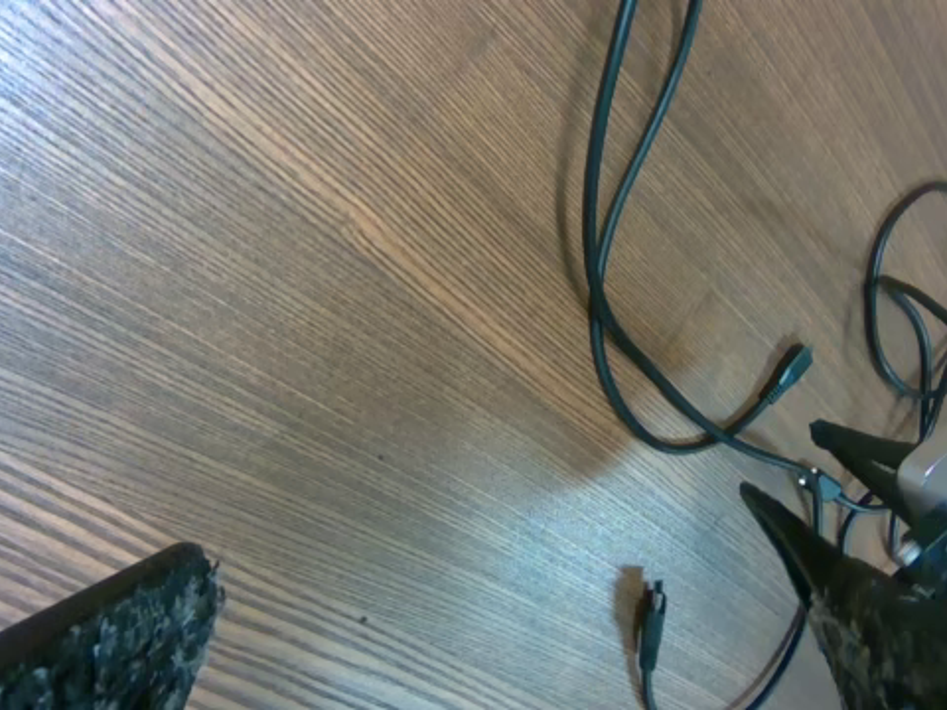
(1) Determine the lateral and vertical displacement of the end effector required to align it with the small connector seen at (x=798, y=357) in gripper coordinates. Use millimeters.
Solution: The gripper should go 158 mm right and 92 mm down.
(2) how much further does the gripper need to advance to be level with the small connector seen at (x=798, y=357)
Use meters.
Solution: 0.262 m more.
